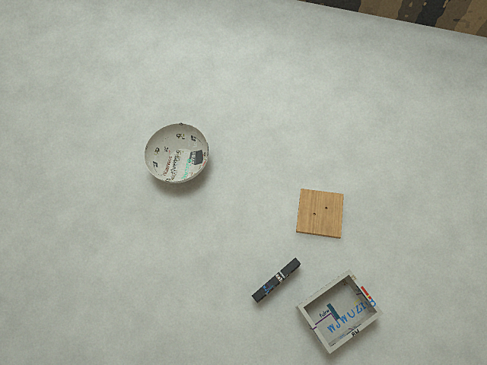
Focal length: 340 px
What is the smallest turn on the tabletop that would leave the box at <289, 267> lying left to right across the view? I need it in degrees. Approx. 39 deg.
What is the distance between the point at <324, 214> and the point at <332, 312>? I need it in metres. Approx. 0.169m.
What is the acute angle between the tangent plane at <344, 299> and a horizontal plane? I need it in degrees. Approx. 0 deg.
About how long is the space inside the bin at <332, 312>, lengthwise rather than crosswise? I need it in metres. Approx. 0.090m.
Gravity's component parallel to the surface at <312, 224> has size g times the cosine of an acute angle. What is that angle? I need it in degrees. Approx. 90 deg.
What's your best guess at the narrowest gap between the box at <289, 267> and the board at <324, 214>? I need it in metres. Approx. 0.051m.
